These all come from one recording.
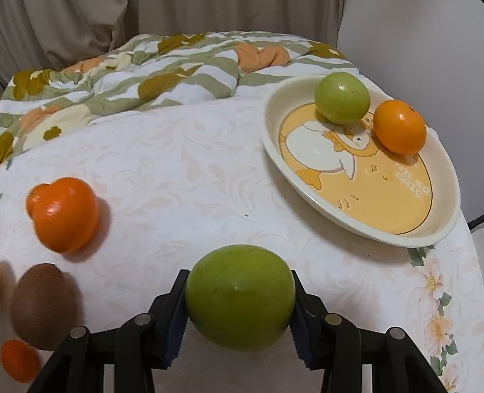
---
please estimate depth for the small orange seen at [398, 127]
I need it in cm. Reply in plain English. Seen from the camera, the small orange seen at [398, 127] lies at a depth of 16.0 centimetres.
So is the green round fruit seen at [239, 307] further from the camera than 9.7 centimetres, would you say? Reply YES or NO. NO
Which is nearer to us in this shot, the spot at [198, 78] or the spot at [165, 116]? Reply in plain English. Out of the spot at [198, 78] and the spot at [165, 116], closest to the camera is the spot at [165, 116].
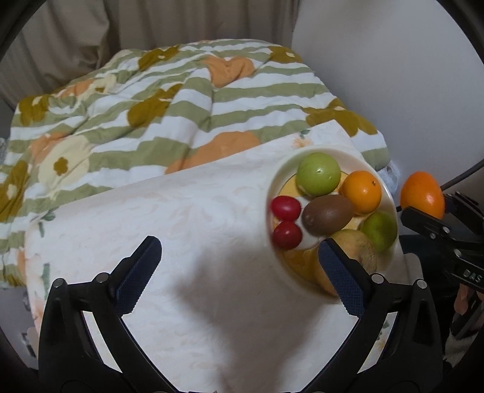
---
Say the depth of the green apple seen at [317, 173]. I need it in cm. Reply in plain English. In camera coordinates, the green apple seen at [317, 173] has a depth of 19.4 centimetres.
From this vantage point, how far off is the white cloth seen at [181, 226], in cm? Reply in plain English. The distance between the camera and the white cloth seen at [181, 226] comes out to 20.7 centimetres.
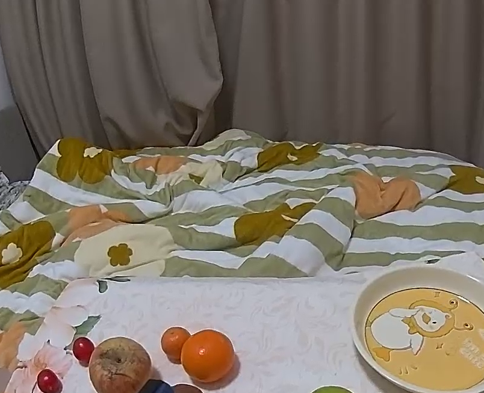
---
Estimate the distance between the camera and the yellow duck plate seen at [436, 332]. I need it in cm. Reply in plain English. In camera coordinates, the yellow duck plate seen at [436, 332] has a depth of 35.6 centimetres.
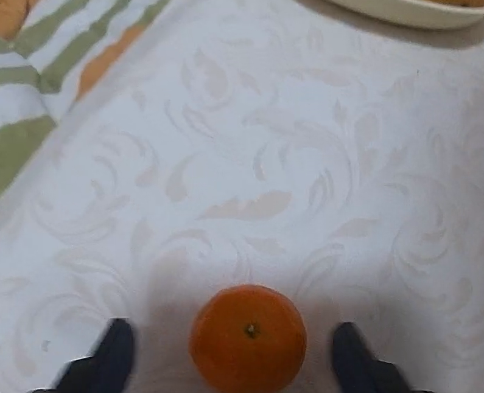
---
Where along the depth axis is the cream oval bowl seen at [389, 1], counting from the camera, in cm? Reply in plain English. The cream oval bowl seen at [389, 1] sits 19.0 centimetres from the camera.
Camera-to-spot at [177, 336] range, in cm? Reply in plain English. The spot at [177, 336] lies at roughly 12.8 centimetres from the camera.
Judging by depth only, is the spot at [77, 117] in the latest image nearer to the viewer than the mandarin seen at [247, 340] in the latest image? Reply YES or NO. NO
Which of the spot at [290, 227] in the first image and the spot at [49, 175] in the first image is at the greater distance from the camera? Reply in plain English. Measured from the camera, the farther of the spot at [290, 227] in the first image and the spot at [49, 175] in the first image is the spot at [49, 175] in the first image.
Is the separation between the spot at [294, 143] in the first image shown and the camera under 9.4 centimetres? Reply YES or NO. NO
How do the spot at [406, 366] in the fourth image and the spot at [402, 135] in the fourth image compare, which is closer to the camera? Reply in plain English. Measured from the camera, the closer of the spot at [406, 366] in the fourth image and the spot at [402, 135] in the fourth image is the spot at [406, 366] in the fourth image.
